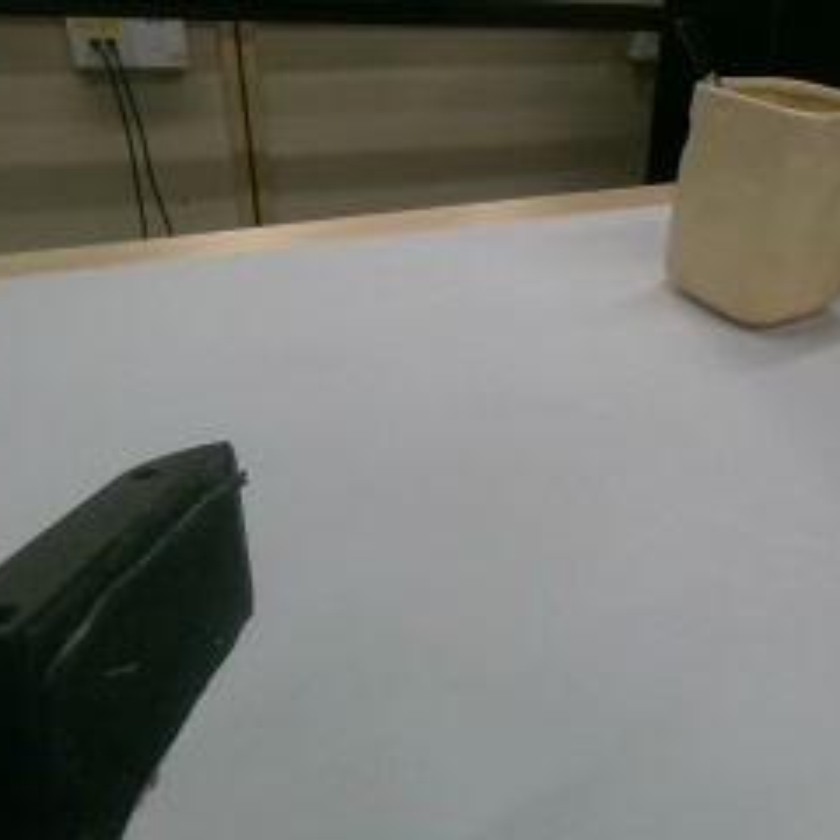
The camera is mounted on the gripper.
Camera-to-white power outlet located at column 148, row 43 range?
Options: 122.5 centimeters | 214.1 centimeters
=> 122.5 centimeters
